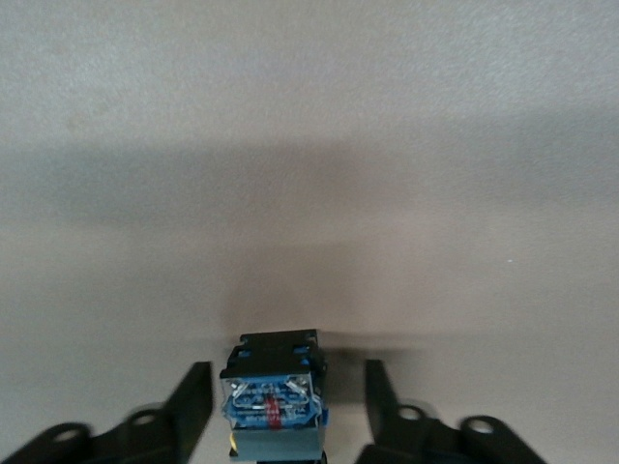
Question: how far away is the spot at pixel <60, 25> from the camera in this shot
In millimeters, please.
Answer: 124

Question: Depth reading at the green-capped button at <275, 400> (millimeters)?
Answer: 132

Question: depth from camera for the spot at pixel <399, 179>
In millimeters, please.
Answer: 132

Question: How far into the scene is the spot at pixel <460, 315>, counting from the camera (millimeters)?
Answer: 146

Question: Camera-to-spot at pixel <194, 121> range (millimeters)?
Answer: 130

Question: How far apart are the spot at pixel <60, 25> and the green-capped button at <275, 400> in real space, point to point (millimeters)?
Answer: 147

